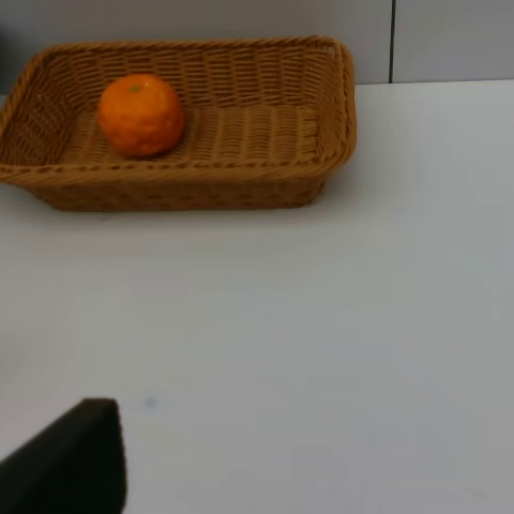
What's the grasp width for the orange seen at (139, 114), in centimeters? 7.3 cm
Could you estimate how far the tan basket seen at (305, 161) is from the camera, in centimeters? 48.8 cm
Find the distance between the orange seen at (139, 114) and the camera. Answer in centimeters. 55.7 cm
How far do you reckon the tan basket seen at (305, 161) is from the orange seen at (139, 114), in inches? 6.6 in
